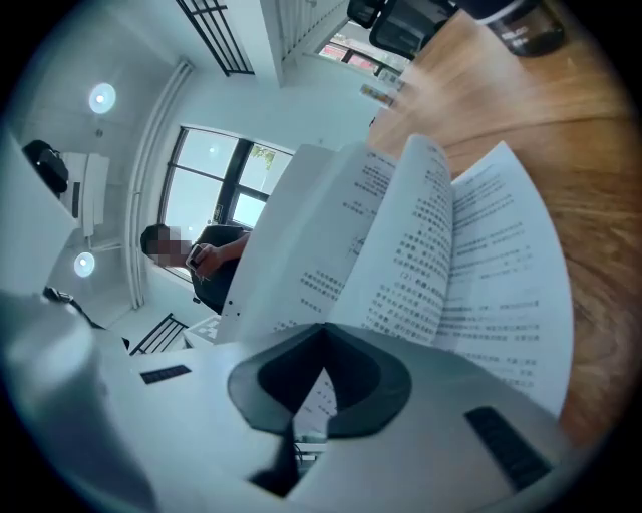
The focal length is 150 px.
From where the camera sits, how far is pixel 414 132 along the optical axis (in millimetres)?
237

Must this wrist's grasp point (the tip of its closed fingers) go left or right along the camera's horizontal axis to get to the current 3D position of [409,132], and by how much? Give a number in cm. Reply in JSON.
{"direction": "right", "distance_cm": 20.0}

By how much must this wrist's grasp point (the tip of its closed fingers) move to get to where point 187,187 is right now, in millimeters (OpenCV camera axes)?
(-3083, -1504, 2503)

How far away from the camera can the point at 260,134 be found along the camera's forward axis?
2.253 m

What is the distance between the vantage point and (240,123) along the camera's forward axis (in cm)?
213.8

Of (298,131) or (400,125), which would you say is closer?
(400,125)

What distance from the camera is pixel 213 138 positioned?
94.63 inches

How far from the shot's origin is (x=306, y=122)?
7.382ft

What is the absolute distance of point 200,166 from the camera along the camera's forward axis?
2533mm

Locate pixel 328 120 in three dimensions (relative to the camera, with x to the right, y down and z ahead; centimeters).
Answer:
(10.1, -239.2, 226.0)

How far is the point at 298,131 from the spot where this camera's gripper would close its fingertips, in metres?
3.140

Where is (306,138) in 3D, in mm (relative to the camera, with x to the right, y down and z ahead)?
(-296, -2027, 2346)

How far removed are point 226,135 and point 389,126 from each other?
362.8 centimetres

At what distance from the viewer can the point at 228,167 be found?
2.582 m

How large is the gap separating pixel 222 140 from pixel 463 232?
402.2 cm

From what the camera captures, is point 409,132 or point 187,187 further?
point 187,187

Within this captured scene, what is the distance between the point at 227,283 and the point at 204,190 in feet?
10.779

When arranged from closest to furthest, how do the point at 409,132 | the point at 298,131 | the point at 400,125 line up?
the point at 409,132, the point at 400,125, the point at 298,131

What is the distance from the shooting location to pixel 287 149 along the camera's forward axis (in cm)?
241.1

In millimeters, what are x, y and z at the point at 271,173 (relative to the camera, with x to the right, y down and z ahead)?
(-1044, -1576, 2787)

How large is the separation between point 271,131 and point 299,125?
0.521m

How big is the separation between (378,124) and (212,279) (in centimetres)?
112.3

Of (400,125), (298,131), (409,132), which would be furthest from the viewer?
(298,131)

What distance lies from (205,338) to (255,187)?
10.772 ft

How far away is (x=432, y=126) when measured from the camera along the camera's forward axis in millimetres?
180
